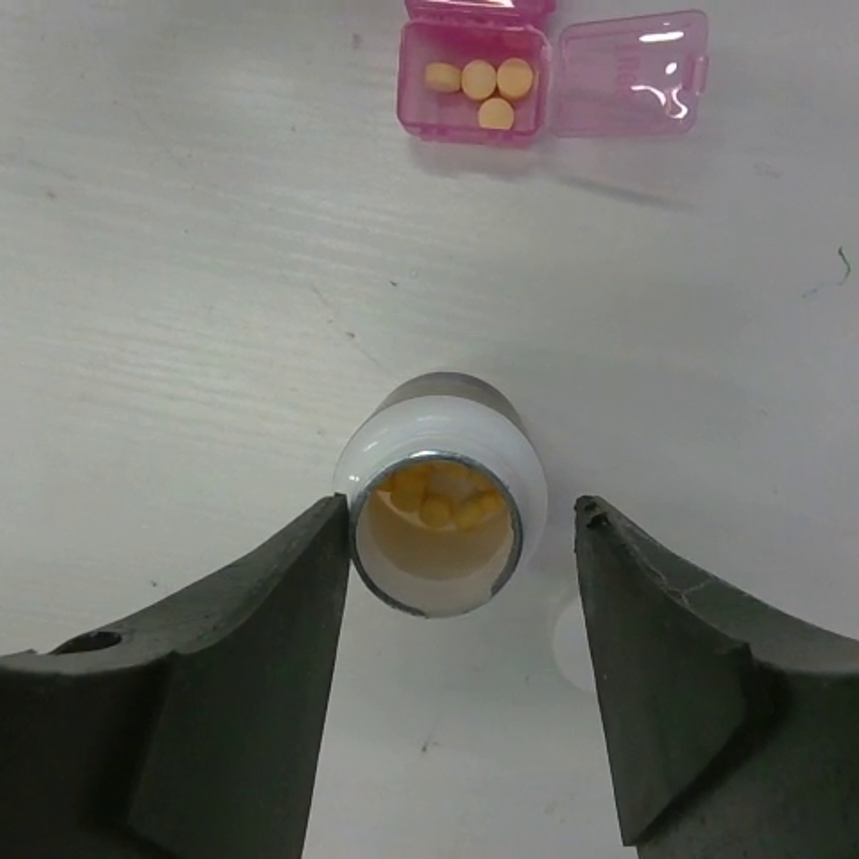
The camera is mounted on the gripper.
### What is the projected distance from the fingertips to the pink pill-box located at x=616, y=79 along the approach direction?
3.7 inches

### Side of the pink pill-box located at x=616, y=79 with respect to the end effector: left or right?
right

